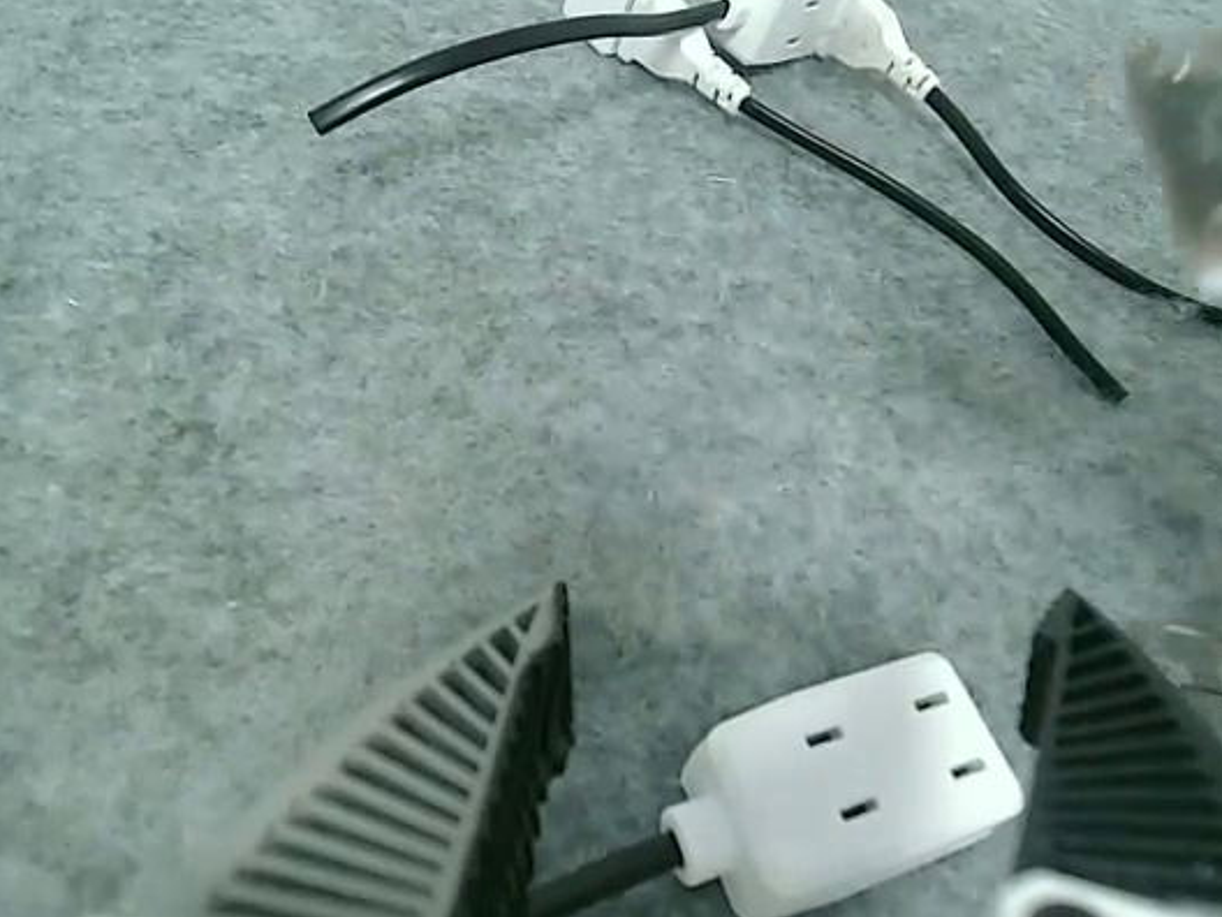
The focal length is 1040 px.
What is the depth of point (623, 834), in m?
0.170
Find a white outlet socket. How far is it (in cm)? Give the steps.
Position in the image: (855, 790)
Edge pixels: (664, 858), (987, 726)
Size in the image = sqrt((987 - 664)^2 + (858 - 726)^2) = 349 px
Real size: about 5.9 cm
Distance = focal length * real size / size in the image = 1040 * 5.9 / 349 = 17.6 cm
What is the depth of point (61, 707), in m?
0.159
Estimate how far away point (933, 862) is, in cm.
18.1
